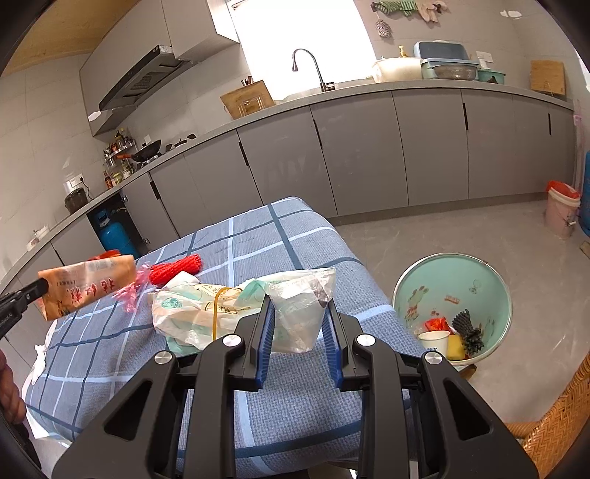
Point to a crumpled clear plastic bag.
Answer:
[295, 313]

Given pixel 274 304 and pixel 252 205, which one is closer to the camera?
pixel 274 304

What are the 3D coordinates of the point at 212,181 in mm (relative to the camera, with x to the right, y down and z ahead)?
(-532, -390, 1356)

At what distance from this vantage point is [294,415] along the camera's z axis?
0.151 m

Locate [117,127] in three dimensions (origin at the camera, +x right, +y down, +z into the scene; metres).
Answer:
(-2.080, -1.341, 1.774)

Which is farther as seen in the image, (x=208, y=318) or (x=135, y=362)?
(x=135, y=362)

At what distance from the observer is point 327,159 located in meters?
1.151

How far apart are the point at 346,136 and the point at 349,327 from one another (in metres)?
1.157

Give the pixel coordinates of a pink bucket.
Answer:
(561,217)

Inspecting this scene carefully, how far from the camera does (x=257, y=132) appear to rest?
113.1cm

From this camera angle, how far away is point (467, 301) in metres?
0.375

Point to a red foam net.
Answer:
(177, 271)

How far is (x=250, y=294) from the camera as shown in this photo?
130 millimetres

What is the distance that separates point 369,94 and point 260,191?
834 mm

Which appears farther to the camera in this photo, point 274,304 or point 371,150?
point 371,150

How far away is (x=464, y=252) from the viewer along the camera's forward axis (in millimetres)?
866

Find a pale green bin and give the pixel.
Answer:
[490, 280]

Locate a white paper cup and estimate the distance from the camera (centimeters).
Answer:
[435, 341], 34.2 centimeters

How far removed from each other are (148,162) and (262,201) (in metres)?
1.106

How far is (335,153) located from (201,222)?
1049 mm

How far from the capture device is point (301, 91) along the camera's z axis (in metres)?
1.423

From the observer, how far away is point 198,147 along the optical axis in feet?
4.061
